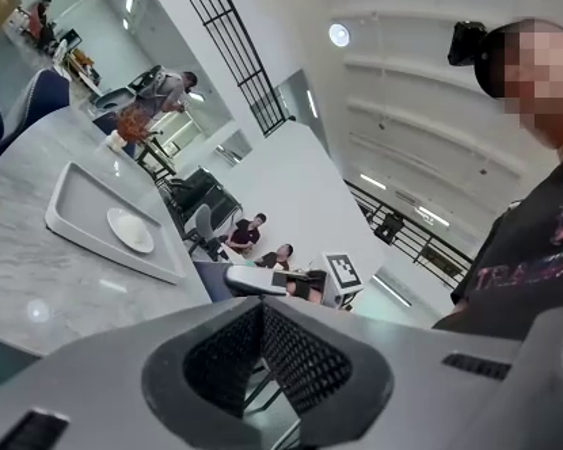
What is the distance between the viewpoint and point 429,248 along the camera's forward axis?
423.7 cm

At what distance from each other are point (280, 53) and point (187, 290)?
5267mm

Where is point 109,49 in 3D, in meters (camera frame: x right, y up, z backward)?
(-4.278, 4.306, -2.936)

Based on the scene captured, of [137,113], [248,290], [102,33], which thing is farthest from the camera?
[102,33]

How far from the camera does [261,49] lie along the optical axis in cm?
348.3

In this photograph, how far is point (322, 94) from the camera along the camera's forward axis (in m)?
4.946

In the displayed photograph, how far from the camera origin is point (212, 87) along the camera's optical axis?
138.58 inches

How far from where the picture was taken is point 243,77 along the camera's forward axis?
371.8cm

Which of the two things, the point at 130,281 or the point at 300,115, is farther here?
the point at 300,115

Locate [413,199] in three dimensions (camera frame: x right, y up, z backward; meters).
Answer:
(4.046, 0.668, -5.809)

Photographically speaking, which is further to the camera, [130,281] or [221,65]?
[221,65]

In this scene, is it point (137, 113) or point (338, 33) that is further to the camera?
point (338, 33)

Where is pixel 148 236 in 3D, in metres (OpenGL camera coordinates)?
(-0.374, -0.042, -0.516)

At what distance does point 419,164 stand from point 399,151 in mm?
729

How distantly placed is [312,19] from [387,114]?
10.289ft

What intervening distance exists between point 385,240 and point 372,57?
4376mm

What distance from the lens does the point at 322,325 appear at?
8.2 centimetres

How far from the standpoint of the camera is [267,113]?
15.239 feet

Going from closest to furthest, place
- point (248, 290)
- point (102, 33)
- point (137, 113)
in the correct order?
point (248, 290), point (137, 113), point (102, 33)

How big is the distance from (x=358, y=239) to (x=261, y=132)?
3.475 metres

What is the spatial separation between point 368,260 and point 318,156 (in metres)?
2.112

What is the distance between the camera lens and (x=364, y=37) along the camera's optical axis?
339.6cm

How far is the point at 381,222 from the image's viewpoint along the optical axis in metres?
4.882
